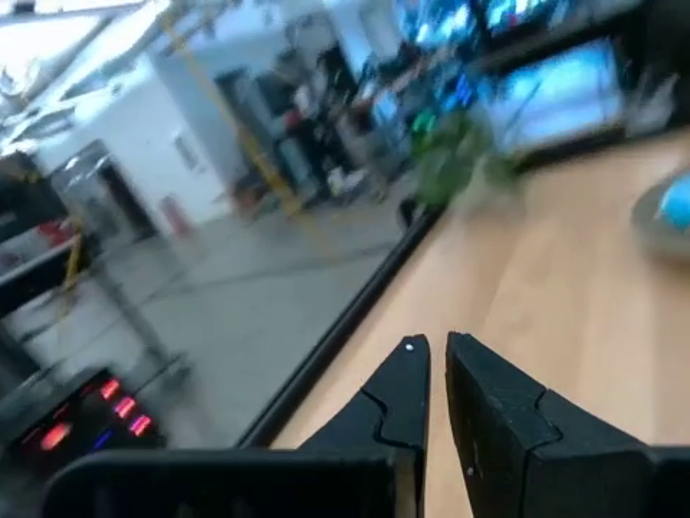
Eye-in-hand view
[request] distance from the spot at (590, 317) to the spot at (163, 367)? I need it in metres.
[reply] 2.93
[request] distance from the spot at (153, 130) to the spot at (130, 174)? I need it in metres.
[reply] 0.54
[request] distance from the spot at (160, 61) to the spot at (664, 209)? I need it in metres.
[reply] 5.37
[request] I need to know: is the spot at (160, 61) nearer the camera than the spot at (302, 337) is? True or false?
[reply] False.
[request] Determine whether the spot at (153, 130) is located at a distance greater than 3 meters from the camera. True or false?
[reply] True.
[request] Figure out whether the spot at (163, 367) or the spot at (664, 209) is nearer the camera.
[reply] spot at (664, 209)
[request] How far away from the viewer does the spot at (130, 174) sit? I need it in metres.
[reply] 5.18
